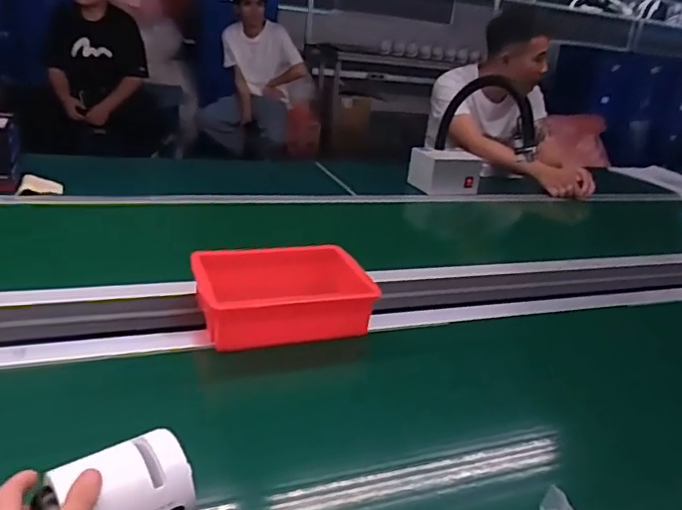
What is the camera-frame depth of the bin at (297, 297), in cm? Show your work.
Opposite edges: (198, 302), (378, 285)
Physical span parallel to the image plane ≈ 26.3 cm
Span in the image = sqrt((378 - 198)^2 + (302 - 285)^2) = 181 px
Focal length ≈ 560 px
Distance from the camera = focal length * physical span / span in the image = 560 * 26.3 / 181 = 81.4 cm
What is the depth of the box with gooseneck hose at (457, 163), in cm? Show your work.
Opposite edges: (412, 149), (536, 148)
Physical span parallel to the image plane ≈ 32.6 cm
Span in the image = sqrt((536 - 412)^2 + (149 - 148)^2) = 124 px
Distance from the camera = focal length * physical span / span in the image = 560 * 32.6 / 124 = 147.2 cm
